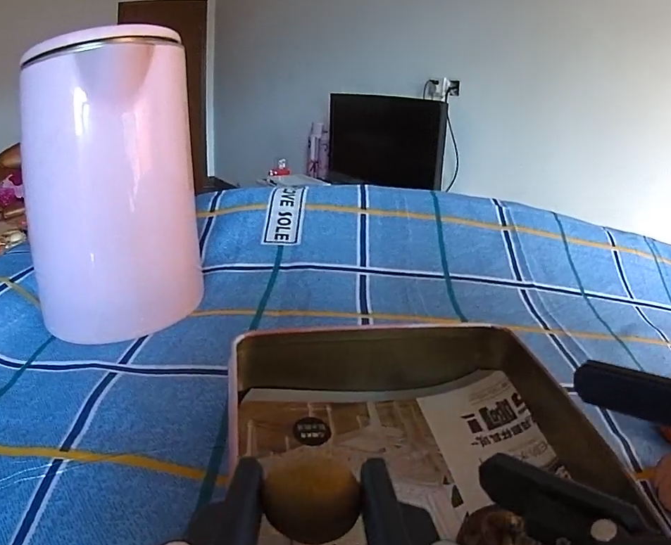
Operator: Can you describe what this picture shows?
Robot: A gripper holds a round brownish object over a tray lined with printed paper, on a blue plaid cloth with a tall pink container nearby and a black screen in the background.
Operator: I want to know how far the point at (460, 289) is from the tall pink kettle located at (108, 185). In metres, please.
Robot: roughly 0.294m
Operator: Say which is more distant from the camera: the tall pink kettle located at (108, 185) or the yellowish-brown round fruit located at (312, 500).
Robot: the tall pink kettle
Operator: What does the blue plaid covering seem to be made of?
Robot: Woven fabric
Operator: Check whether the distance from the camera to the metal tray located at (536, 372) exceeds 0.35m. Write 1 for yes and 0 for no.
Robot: 0
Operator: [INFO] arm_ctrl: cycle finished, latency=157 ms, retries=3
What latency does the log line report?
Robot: The log line reports a latency of 157 ms.
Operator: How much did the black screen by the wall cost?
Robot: I can't tell its price from a photo.
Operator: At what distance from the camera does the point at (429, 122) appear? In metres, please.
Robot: roughly 1.610m
